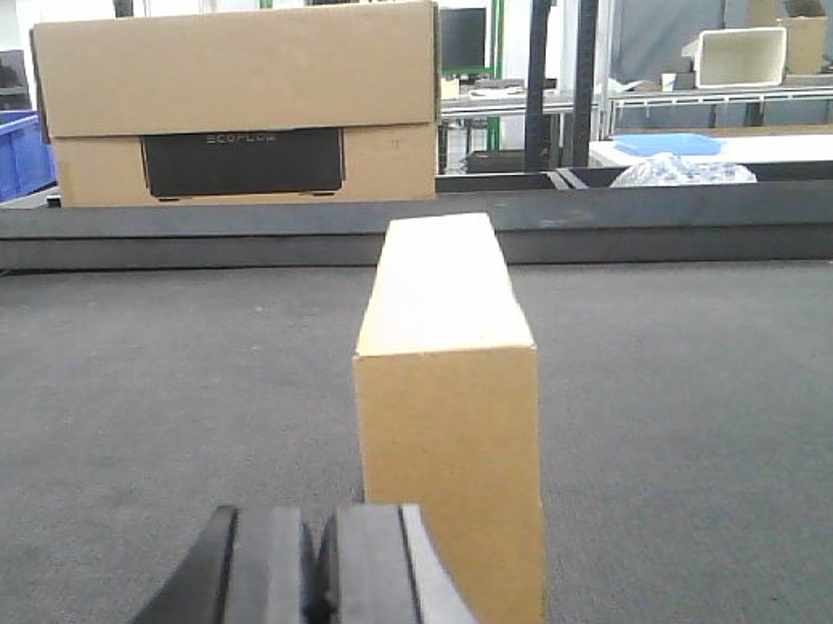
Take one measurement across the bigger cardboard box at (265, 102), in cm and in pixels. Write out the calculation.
Physical span ≈ 47.4 cm
Opposite edges: (41, 108), (438, 99)
Span in the image = √((438 − 41)² + (108 − 99)²) = 397 px
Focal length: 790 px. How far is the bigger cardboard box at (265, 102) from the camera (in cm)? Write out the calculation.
Distance = focal length × physical span ÷ span in the image = 790 × 47.4 ÷ 397 = 94.3 cm
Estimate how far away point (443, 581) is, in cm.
9.2
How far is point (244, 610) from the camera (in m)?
0.09
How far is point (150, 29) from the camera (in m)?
0.92
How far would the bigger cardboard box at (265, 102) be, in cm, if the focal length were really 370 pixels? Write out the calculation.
Distance = focal length × physical span ÷ span in the image = 370 × 47.4 ÷ 397 = 44.2 cm
